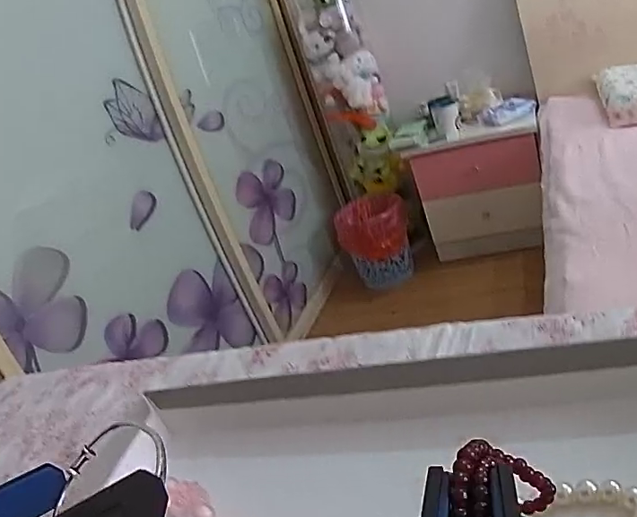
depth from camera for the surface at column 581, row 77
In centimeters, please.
175.7
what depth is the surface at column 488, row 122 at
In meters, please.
1.806
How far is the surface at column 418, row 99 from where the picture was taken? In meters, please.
2.109
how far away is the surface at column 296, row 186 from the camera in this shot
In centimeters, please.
207.0
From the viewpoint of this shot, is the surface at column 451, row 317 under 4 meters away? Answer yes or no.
yes
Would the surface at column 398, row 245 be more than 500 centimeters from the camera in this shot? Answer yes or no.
no
